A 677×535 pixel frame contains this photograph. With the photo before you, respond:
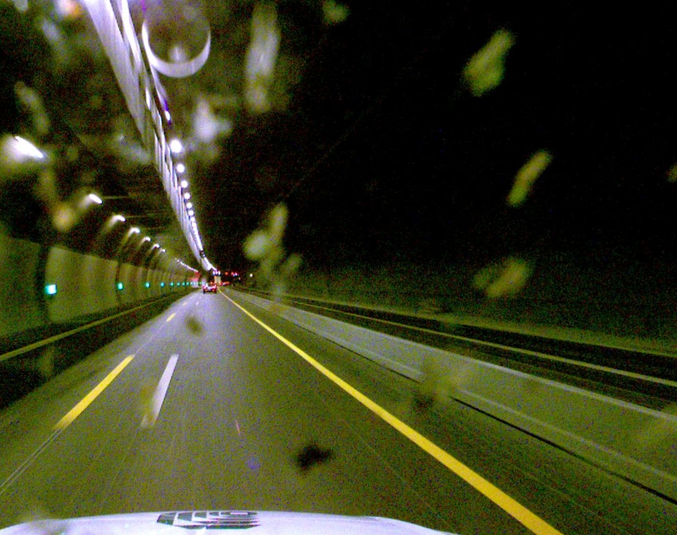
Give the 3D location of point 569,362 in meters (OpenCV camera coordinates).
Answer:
(3.82, 1.64, 11.91)

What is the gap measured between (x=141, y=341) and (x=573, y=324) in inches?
475

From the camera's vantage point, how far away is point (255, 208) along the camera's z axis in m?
54.2

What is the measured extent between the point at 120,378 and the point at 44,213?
12653mm

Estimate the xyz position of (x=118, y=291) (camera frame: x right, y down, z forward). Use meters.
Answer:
(-15.66, 1.63, 41.13)

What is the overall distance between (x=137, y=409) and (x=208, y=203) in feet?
145

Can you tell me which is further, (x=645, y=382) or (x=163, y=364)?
(x=163, y=364)

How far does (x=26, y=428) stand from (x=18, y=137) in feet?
34.4

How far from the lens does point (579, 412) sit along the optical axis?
5793 millimetres

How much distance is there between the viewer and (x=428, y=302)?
92.9 feet

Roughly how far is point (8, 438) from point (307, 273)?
198 feet

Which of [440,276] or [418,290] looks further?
[418,290]

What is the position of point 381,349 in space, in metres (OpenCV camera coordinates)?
(0.63, 1.44, 11.35)

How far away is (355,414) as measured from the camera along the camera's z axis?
23.2 feet

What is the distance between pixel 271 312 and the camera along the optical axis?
29.4 m

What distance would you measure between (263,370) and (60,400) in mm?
3679

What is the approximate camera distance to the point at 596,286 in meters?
18.6

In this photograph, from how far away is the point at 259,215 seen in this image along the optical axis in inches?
2268

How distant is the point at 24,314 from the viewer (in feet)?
61.6

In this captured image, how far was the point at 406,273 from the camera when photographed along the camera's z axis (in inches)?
1342

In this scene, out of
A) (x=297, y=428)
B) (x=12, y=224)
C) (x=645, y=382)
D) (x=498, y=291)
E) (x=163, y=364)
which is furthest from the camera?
(x=498, y=291)

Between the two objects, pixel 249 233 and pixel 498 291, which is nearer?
pixel 498 291

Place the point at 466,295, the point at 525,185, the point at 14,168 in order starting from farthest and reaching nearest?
the point at 466,295
the point at 525,185
the point at 14,168
